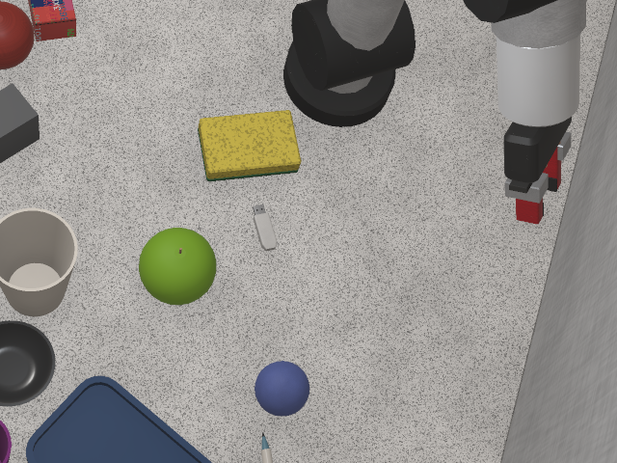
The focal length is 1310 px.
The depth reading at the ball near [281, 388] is 1.3 m.
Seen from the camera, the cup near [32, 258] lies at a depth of 1.4 m.
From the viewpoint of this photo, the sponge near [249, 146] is 1.5 m away.
